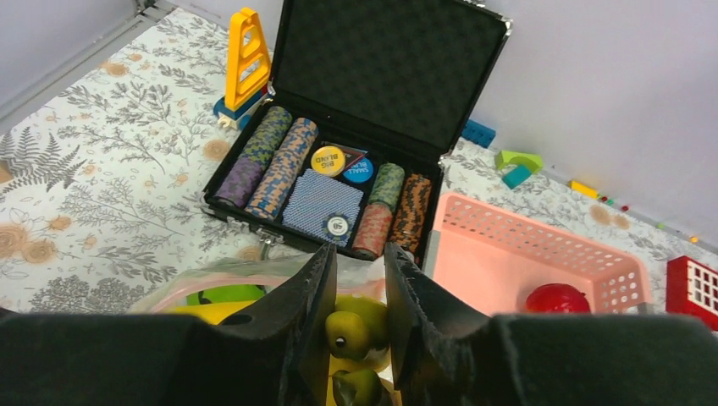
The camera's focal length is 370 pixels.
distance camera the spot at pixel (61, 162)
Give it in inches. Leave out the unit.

19.0

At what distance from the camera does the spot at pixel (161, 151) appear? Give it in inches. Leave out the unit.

20.4

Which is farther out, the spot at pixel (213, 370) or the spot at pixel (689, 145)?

spot at pixel (689, 145)

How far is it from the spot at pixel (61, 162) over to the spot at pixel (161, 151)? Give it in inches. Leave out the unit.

4.8

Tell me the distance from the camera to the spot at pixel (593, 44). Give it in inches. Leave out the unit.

19.0

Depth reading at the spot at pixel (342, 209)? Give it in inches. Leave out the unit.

19.7

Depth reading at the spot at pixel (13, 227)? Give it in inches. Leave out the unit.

17.0

